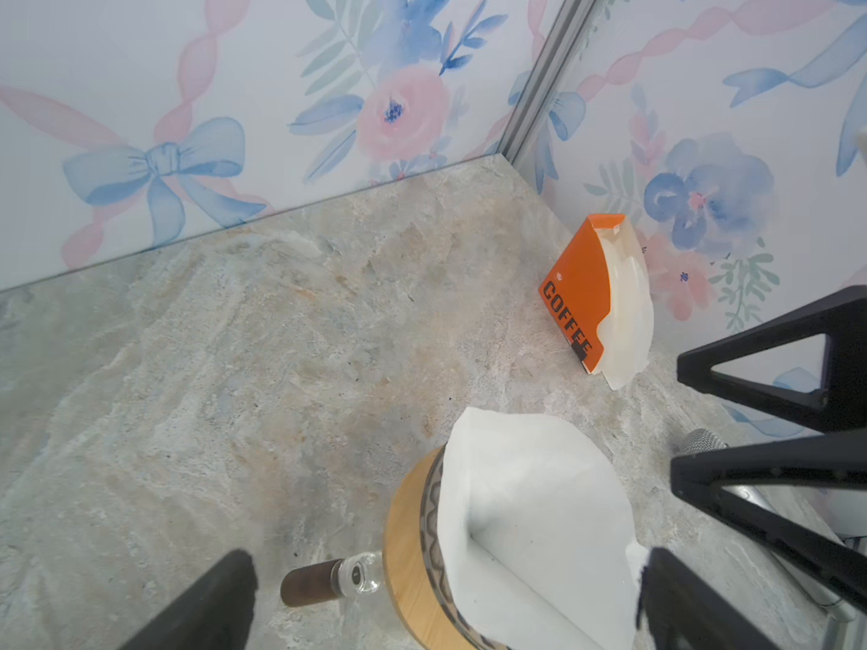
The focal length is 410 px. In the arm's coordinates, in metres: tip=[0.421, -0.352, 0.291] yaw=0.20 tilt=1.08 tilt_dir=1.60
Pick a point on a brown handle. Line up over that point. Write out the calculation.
Brown handle: at (310, 587)
Spot straight below the gripper: (336, 614)
Gap right in the image ≈ -0.024 m
Gap up in the image ≈ 0.012 m
Image right, in the arm's axes = (cos(yaw), sin(yaw)) = (cos(0.20), sin(0.20)) = (0.980, 0.199)
Image up, in the arm's axes = (-sin(yaw), cos(yaw)) = (-0.199, 0.980)
Move = gap right × image right + gap up × image up = -0.024 × (0.980, 0.199) + 0.012 × (-0.199, 0.980) = (-0.026, 0.007) m
Target = tip + move = (0.421, -0.352) + (-0.026, 0.007) = (0.395, -0.345) m
Length of the move = √((-0.026)² + 0.007²) = 0.027 m
Lined up before moving (within 0.02 m)? 0.027 ≥ 0.02, so no
